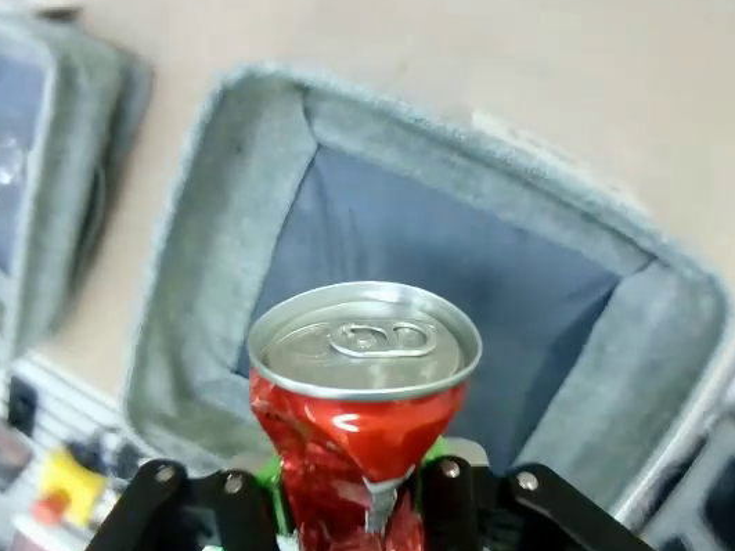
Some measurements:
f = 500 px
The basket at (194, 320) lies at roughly 300 mm from the camera.
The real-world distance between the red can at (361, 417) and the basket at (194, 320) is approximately 225 mm.
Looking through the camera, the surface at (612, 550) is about 76 mm away.
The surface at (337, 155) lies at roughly 281 mm from the camera.
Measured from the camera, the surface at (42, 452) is 521 mm away.
